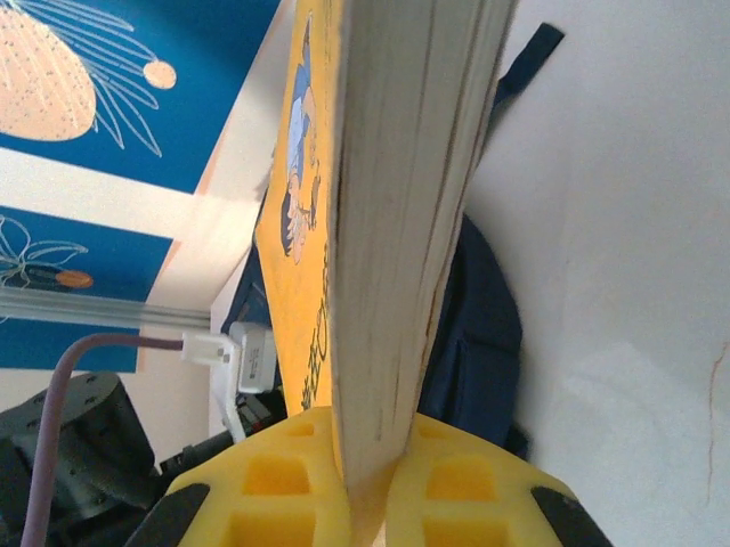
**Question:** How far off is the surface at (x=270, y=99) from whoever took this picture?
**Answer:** Approximately 0.563 m.

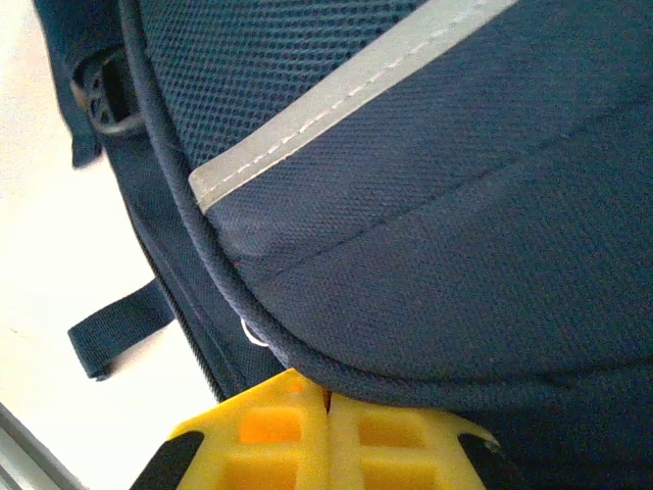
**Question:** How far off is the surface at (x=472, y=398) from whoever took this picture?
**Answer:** Approximately 0.070 m.

